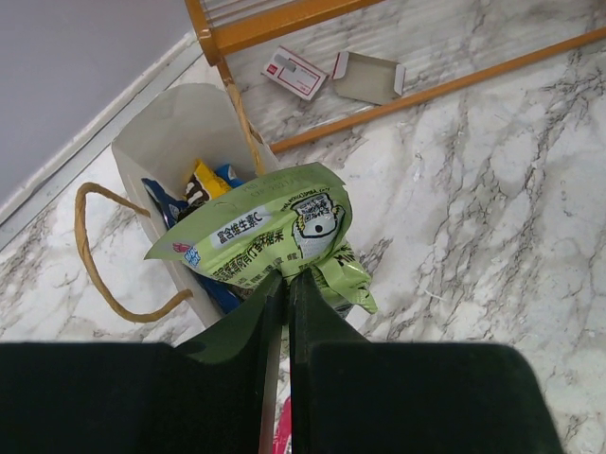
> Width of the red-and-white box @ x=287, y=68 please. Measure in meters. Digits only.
0.038
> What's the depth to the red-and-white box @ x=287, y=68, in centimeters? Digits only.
42.5
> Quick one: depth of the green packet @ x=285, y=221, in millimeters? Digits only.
136
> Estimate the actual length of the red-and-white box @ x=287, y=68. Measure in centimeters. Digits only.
6.5
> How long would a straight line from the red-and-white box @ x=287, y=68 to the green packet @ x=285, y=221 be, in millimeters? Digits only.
342
